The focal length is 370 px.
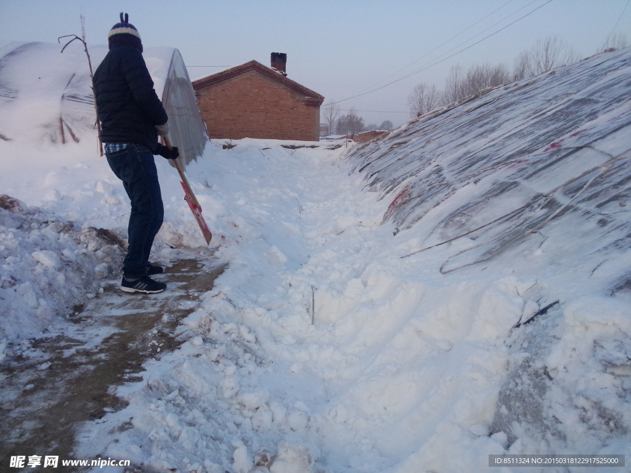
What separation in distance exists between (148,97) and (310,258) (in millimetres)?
2202

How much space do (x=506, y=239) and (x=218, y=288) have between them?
2.18 metres

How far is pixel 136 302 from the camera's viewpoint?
2.74m

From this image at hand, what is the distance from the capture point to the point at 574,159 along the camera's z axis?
10.4 ft

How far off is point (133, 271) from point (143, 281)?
0.34ft

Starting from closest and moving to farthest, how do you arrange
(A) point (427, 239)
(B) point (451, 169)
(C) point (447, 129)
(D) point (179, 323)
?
(D) point (179, 323), (A) point (427, 239), (B) point (451, 169), (C) point (447, 129)

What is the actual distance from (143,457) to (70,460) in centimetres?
26

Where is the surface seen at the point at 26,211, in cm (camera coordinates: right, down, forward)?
(-251, -22, 322)

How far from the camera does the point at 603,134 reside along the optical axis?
3.33 m

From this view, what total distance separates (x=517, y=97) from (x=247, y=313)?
7.79 meters

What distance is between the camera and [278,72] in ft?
59.0

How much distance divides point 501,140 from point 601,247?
141 inches

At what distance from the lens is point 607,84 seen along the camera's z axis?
5.11 metres

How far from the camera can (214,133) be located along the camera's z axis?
718 inches

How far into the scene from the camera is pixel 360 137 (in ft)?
72.0

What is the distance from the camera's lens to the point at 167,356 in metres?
2.11

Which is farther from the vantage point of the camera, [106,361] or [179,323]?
[179,323]

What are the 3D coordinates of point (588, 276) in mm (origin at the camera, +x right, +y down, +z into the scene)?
(1319, 192, 1794)

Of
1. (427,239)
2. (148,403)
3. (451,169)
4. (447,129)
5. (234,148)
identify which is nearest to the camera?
(148,403)

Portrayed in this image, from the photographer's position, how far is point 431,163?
6.07 metres

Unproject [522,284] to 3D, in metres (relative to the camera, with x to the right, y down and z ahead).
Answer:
(1.11, 0.26, 2.00)

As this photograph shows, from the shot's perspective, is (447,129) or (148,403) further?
(447,129)

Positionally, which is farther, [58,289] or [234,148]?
[234,148]
